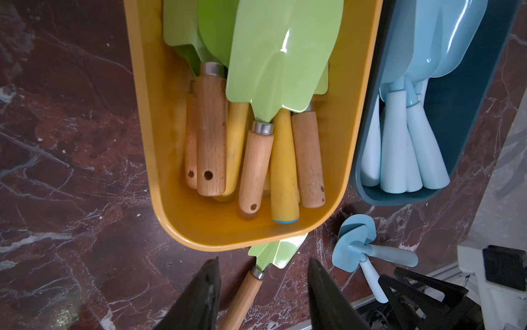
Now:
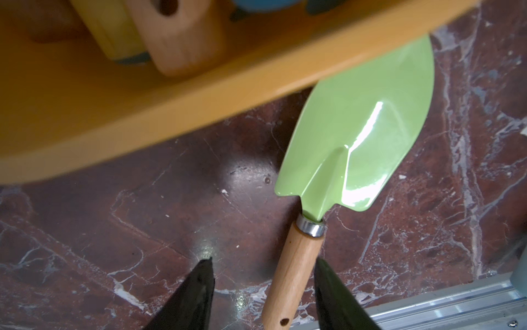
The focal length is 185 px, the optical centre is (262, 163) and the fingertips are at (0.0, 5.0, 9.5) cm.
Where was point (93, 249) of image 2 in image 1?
[112, 281]
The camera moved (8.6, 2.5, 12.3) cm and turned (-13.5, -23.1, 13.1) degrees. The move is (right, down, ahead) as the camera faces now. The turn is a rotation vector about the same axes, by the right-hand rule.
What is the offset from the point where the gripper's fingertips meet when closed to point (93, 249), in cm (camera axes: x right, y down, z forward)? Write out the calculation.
Match in image 1: (112, 281)
Lens distortion: small
With the camera's turn undone = (112, 281) rotated by (13.5, 23.1, -13.1) degrees = (235, 228)
Parallax in x = 235 - 93 = 142 px
Pixels from centre = 235 - 262 = -27 px
Depth = (focal length * move right - pixels from centre * move ahead) / parallax = (185 * 8.6 - (-27) * 12.3) / 142 = (1591 - (-332.1)) / 142 = 1923.1 / 142 = 13.5 cm
Right of the camera ≈ -12.4 cm
Down from the camera ≈ 5.9 cm
Offset = (right, down, depth) - fingertips = (-12.4, 5.9, 13.5) - (0.0, 5.0, 9.5) = (-12.4, 0.9, 4.0) cm
If I closed now, would that point be between the fingertips? no
